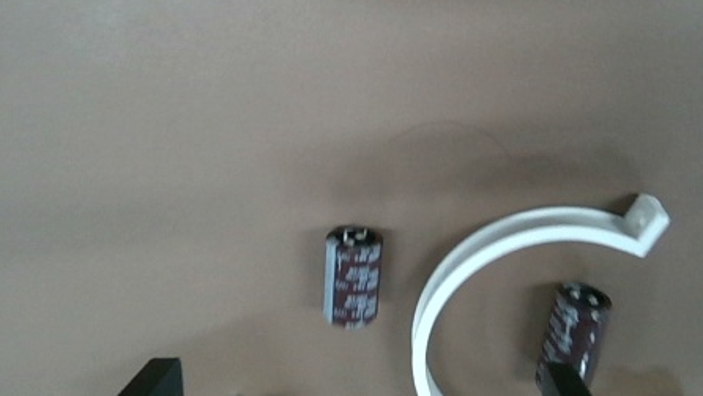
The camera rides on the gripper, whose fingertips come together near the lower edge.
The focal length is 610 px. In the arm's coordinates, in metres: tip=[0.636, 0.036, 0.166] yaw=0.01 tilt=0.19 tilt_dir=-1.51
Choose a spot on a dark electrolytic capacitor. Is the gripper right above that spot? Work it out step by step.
Dark electrolytic capacitor: pixel (352, 246)
Where the gripper would land: (377, 193)
Gap right in the image ≈ -0.013 m
Gap up in the image ≈ -0.020 m
Image right, in the arm's axes = (cos(yaw), sin(yaw)) = (cos(0.01), sin(0.01)) = (1.000, 0.010)
Image up, in the arm's axes = (-sin(yaw), cos(yaw)) = (-0.010, 1.000)
Move = gap right * image right + gap up * image up = -0.013 * (1.000, 0.010) + (-0.020) * (-0.010, 1.000) = (-0.013, -0.020) m
Goal = tip + move = (0.636, 0.036) + (-0.013, -0.020) = (0.623, 0.016) m
Distance to move = sqrt((-0.013)^2 + (-0.020)^2) = 0.024 m
Lined up (within 0.02 m)? 0.024 >= 0.02, so no
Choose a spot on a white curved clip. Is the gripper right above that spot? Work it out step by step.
White curved clip: pixel (632, 234)
Where the gripper would land: (377, 193)
Gap right in the image ≈ 0.133 m
Gap up in the image ≈ -0.019 m
Image right, in the arm's axes = (cos(yaw), sin(yaw)) = (cos(0.01), sin(0.01)) = (1.000, 0.010)
Image up, in the arm's axes = (-sin(yaw), cos(yaw)) = (-0.010, 1.000)
Move = gap right * image right + gap up * image up = 0.133 * (1.000, 0.010) + (-0.019) * (-0.010, 1.000) = (0.133, -0.018) m
Goal = tip + move = (0.636, 0.036) + (0.133, -0.018) = (0.769, 0.018) m
Distance to move = sqrt(0.133^2 + (-0.018)^2) = 0.134 m
Lined up (within 0.02 m)? 0.134 >= 0.02, so no
